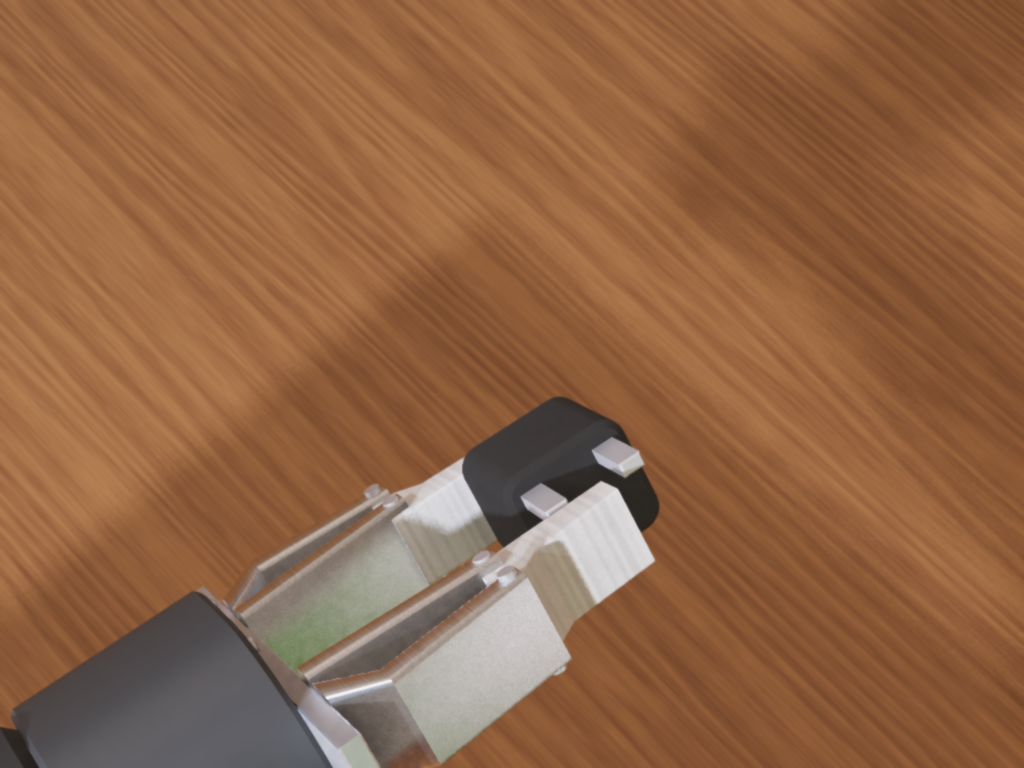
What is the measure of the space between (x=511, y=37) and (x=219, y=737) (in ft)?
4.354

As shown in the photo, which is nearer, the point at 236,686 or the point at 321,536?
the point at 236,686

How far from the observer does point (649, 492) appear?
1.792 feet

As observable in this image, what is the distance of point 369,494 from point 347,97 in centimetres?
119.1

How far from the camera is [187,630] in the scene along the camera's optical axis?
1.667 ft

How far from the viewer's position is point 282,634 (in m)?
0.548

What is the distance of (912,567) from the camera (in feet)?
5.063

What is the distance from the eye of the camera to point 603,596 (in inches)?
20.19

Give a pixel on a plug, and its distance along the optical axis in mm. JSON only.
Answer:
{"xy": [554, 468], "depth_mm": 535}

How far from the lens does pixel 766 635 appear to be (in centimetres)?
152.2

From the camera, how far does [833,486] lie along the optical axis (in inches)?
61.91

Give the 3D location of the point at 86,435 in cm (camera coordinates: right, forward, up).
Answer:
(-32.2, 160.0, -3.9)

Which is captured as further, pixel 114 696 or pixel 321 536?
pixel 321 536

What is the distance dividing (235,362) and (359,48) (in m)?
0.304

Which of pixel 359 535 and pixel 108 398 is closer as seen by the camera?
pixel 359 535

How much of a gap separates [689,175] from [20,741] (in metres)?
1.250

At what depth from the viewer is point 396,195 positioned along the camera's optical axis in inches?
66.54

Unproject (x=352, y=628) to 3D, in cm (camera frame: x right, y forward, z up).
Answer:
(-4.2, 55.8, -6.4)
